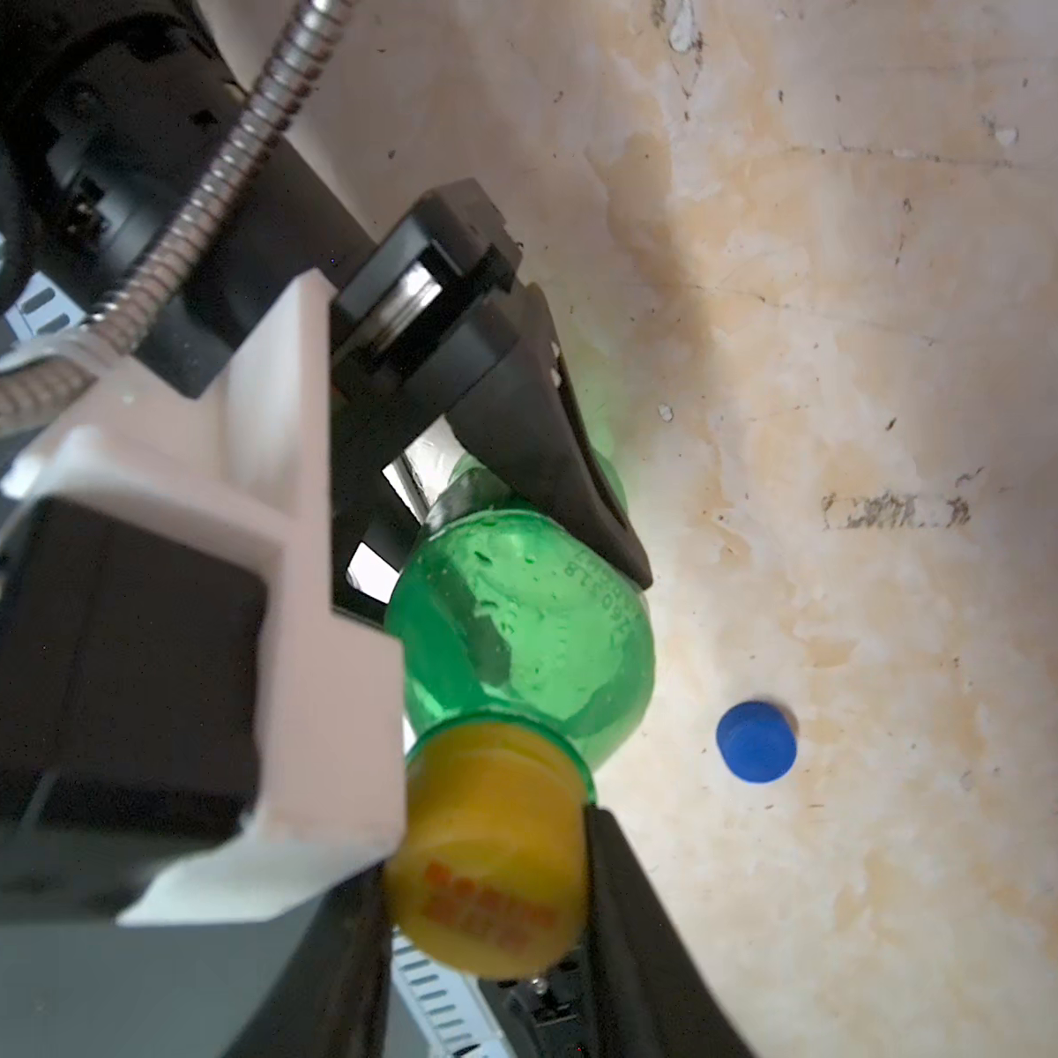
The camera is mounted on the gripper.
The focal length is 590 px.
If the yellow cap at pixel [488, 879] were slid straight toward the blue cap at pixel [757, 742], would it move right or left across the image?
Right.
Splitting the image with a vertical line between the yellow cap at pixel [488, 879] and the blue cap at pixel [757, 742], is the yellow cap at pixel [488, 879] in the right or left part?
Left.
